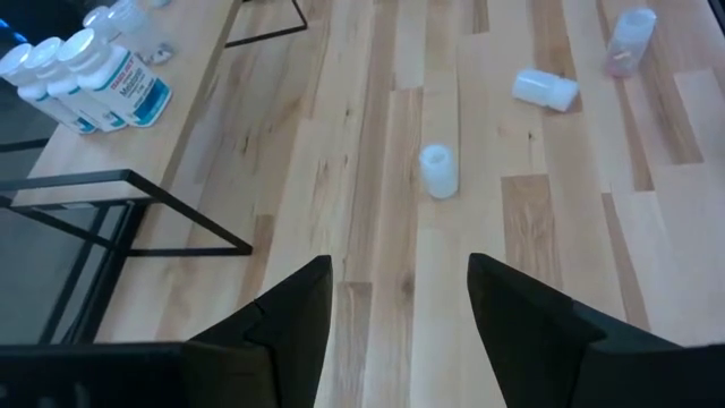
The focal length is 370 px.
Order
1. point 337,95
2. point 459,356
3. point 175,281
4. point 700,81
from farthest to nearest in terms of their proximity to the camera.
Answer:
point 337,95
point 175,281
point 700,81
point 459,356

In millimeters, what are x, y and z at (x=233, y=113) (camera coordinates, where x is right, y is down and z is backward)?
(-207, -148, -574)

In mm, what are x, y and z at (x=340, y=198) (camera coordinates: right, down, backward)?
(-31, -11, -441)

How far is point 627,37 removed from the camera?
0.363 meters

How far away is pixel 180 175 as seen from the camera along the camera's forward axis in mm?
547

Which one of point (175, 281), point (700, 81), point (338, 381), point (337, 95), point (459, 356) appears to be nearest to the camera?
point (459, 356)

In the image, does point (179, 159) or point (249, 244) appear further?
point (249, 244)

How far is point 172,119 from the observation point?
36.3 cm

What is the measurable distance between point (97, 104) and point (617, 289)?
50.4 cm

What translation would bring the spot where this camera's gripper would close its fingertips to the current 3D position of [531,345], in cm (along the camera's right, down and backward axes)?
(2.3, 0.8, 3.7)

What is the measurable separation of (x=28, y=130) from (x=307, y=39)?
2.839m

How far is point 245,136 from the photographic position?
0.542 meters

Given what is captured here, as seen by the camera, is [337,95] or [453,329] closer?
[453,329]

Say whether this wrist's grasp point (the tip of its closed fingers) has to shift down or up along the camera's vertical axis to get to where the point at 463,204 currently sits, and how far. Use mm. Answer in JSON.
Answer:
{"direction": "up", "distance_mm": 23}

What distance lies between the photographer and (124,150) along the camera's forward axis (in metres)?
0.364

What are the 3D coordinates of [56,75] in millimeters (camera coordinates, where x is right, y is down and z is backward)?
(-277, -119, -325)

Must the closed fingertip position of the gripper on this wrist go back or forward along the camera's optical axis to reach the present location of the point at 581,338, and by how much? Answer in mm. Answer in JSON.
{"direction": "back", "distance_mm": 50}

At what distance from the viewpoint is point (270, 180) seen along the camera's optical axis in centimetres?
48.7

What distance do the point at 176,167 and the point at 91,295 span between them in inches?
10.04

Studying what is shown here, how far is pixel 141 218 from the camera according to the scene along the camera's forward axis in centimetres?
52.9

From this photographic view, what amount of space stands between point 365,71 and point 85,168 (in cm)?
36.0

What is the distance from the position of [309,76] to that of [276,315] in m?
0.543

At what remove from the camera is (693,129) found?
1.156ft

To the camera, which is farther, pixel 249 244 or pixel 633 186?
pixel 249 244

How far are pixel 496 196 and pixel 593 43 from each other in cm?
23.2

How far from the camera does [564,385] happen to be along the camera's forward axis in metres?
0.062

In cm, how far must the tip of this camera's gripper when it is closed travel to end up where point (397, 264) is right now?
27.7
